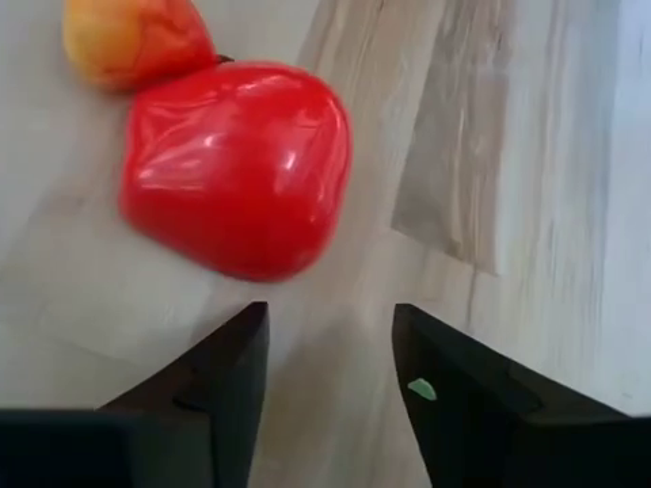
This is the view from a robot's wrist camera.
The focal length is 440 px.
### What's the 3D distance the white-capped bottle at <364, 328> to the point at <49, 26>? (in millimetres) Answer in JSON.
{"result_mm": null}

### Give the pixel coordinates of a smaller orange-yellow fruit. Answer in JSON.
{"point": [133, 38]}

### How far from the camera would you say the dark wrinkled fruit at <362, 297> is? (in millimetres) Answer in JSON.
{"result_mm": null}

### Give the pixel coordinates of the glossy red fruit. Answer in JSON.
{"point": [235, 171]}

### What is the distance between the camera and the point at <318, 351>? (in millimetres) Answer in JSON.
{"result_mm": 114}

### How far off is the point at <87, 331> from whoever took this picture? (in millimetres) Answer in JSON.
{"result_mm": 93}

